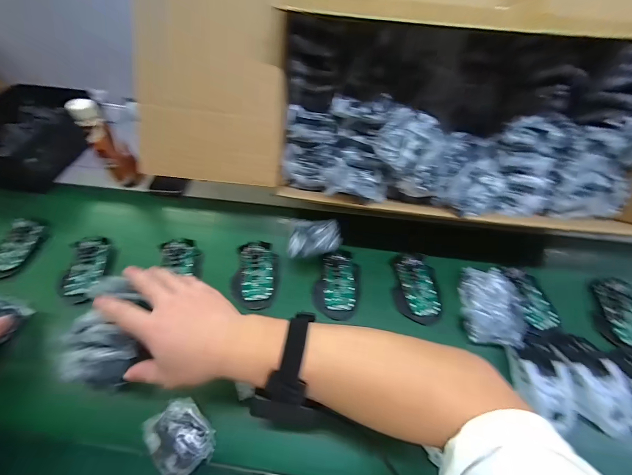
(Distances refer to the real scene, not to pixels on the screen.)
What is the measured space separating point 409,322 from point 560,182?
286 millimetres

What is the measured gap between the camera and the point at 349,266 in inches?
18.43

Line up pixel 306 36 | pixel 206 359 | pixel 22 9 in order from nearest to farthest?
pixel 206 359
pixel 306 36
pixel 22 9

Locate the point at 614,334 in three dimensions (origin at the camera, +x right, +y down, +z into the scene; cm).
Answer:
(42.9, 14.0, 40.6)

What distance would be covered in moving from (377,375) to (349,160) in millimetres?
285

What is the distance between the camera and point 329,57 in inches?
14.89

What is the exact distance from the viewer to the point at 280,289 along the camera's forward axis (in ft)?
1.469

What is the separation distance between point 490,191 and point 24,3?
4.433 ft

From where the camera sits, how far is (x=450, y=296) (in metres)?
0.441

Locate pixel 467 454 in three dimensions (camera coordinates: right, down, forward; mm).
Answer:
(103, 146, 191)

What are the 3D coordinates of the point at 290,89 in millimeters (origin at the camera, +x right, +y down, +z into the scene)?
(-35, -207, 395)

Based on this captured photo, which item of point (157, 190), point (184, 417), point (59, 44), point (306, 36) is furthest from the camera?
point (59, 44)

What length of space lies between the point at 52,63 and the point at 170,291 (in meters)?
1.227

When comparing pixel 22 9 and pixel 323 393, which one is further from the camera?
pixel 22 9

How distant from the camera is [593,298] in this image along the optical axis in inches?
17.49

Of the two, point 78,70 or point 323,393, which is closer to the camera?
point 323,393

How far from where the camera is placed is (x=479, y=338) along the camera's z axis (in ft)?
1.292

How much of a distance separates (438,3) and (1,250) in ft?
2.376

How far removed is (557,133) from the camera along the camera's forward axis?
369 mm

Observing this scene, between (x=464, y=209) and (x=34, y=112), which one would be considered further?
(x=34, y=112)

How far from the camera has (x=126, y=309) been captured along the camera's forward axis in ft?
0.917

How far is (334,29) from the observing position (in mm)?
363

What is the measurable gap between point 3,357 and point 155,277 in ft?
0.833
